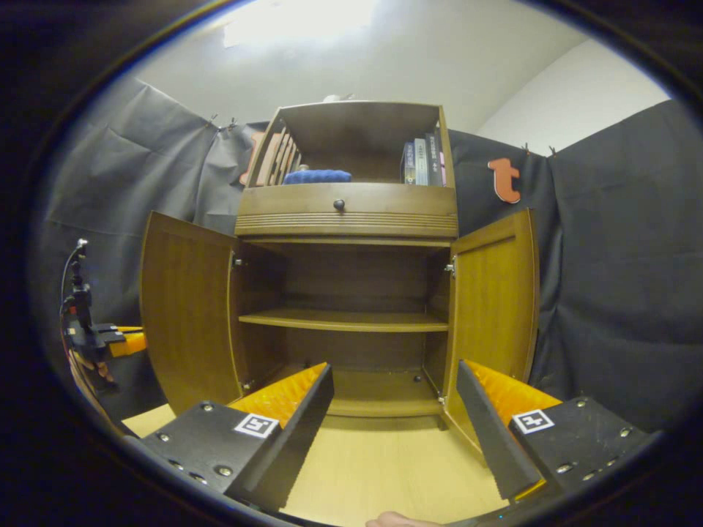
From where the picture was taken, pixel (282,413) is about 8.9 cm away.
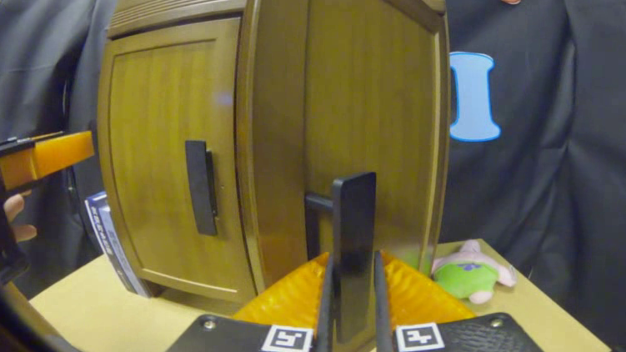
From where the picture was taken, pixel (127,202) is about 39.0 cm away.
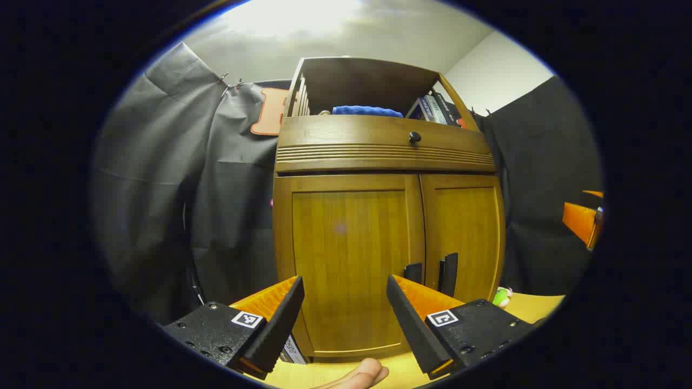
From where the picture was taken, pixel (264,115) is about 66.0 cm away.
